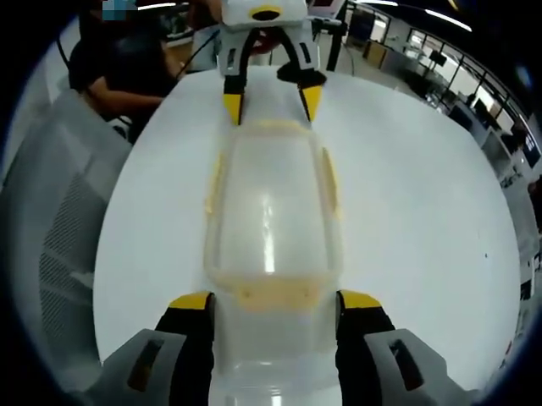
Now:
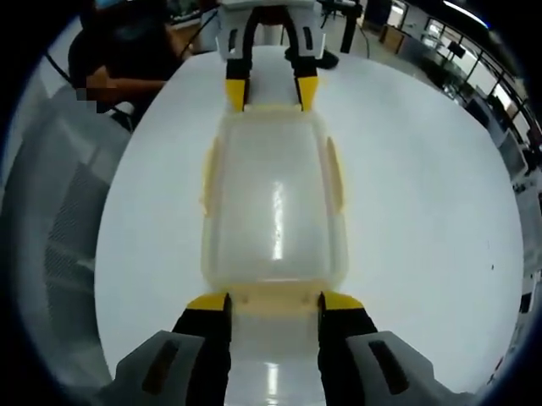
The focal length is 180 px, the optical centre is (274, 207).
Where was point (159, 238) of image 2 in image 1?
[161, 243]
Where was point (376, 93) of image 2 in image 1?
[363, 107]
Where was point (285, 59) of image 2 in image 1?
[276, 78]
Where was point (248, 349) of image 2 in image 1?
[254, 352]
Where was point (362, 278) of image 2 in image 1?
[361, 275]
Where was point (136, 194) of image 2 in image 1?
[137, 202]
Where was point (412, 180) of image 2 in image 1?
[400, 184]
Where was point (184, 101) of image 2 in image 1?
[183, 116]
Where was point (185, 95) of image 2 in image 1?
[184, 110]
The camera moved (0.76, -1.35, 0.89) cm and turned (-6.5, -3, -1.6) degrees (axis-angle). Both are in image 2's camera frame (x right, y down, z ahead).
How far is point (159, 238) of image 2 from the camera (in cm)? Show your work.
Same point in image 1: (161, 243)
Lens distortion: too large to triangulate
Depth ≈ 13.7 cm
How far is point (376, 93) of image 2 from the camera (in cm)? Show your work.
Same point in image 1: (363, 107)
Lens distortion: too large to triangulate
Depth ≈ 21.7 cm
